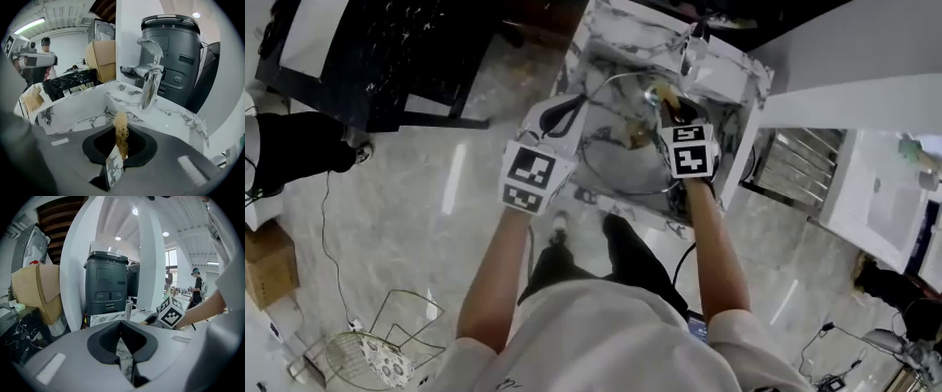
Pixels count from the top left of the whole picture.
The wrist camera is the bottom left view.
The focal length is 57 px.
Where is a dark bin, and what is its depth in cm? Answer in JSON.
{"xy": [106, 284], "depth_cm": 62.8}
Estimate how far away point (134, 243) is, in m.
4.301
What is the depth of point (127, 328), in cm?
8.1
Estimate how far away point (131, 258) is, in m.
5.133
